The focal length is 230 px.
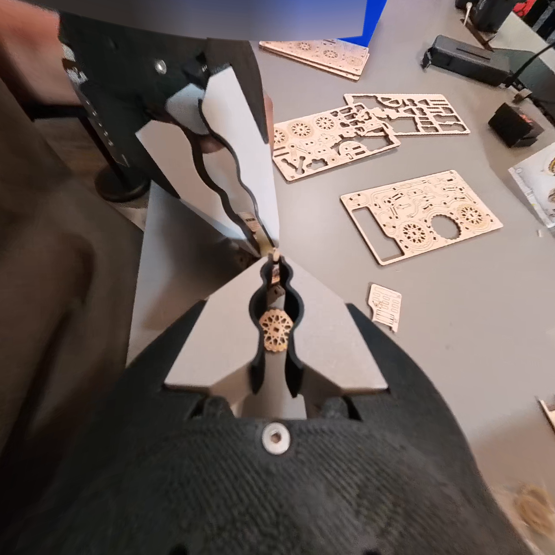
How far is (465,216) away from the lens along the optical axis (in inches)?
10.32

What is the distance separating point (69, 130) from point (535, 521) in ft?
6.233

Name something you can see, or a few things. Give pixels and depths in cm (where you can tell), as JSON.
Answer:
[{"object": "strip", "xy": [251, 225]}, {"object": "gear wheel", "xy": [276, 330], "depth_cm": 19.1}]

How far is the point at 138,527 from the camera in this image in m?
0.039

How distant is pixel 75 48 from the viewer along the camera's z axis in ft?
0.377

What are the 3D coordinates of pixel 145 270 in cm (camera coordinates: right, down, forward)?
(-11.3, -0.6, 19.9)

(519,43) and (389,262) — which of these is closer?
(389,262)

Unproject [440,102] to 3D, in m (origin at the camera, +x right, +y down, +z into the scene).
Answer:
(0.247, -0.266, 0.354)

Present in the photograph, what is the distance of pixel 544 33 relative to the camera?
154.8cm

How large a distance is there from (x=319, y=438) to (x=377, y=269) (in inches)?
7.88

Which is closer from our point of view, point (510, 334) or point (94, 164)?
point (510, 334)

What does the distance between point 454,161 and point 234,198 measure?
0.291 meters

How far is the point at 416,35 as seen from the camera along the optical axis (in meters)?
0.448

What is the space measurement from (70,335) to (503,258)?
39.9cm

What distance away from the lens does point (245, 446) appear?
0.049 m

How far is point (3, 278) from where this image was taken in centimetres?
14.0

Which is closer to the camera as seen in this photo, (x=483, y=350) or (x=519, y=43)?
(x=483, y=350)

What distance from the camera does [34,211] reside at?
0.589ft
